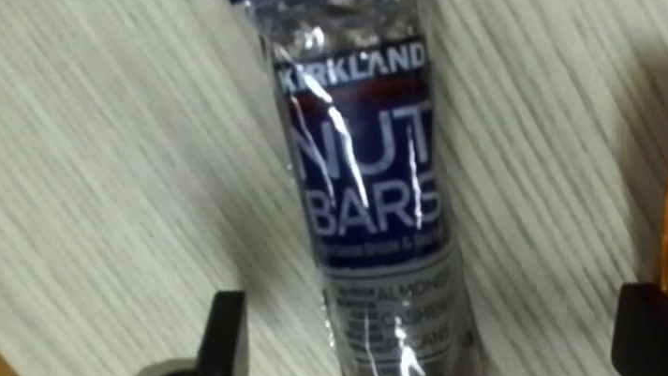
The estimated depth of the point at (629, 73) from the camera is 16 cm.
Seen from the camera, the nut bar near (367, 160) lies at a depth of 15 cm.
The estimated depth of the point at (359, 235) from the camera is 15 cm.
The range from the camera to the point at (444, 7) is 16 cm.
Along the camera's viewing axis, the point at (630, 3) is 16 cm out.
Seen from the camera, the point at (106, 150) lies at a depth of 17 cm.
